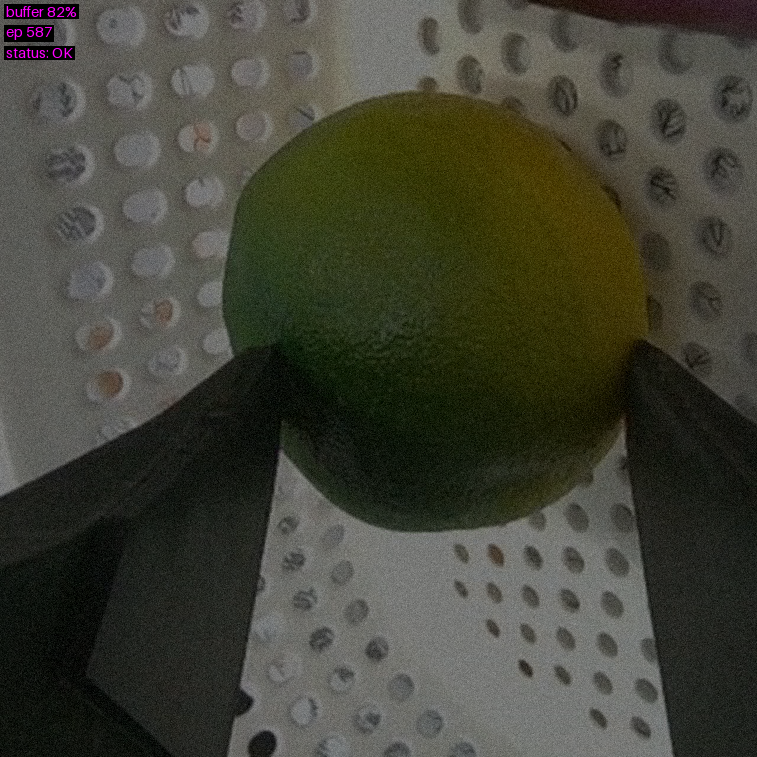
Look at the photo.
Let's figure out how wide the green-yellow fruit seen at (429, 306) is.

58 mm

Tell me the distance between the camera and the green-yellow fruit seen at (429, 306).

127 mm

